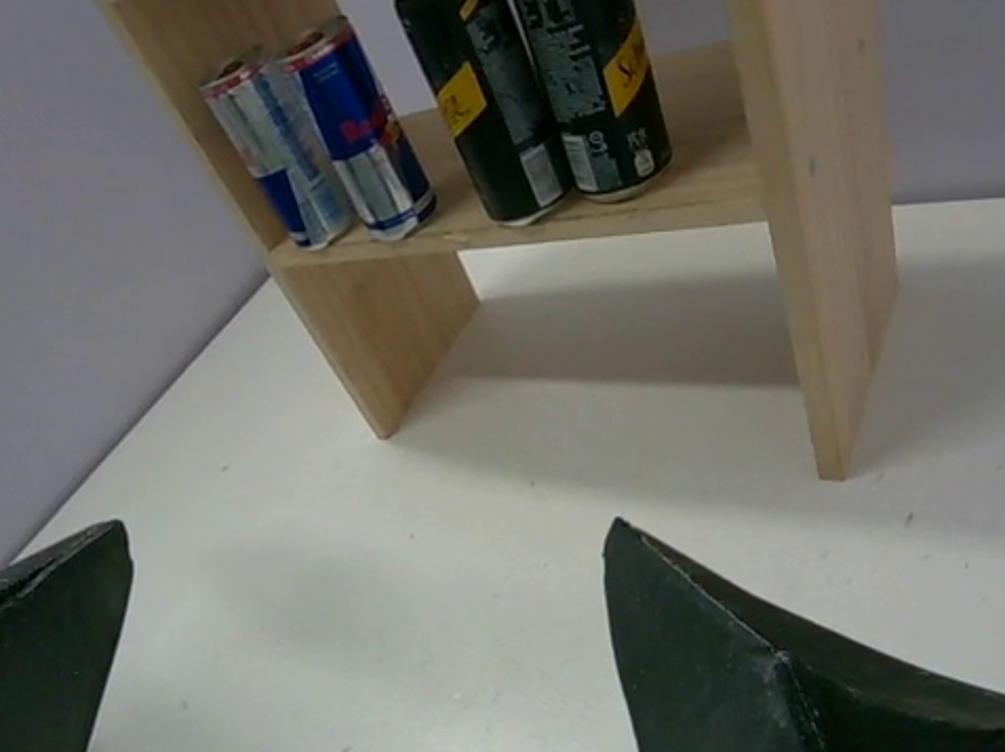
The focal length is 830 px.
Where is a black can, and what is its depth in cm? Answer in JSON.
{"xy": [451, 3], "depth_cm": 40.9}
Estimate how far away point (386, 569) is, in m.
0.654
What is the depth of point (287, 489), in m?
0.786
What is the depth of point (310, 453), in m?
0.810
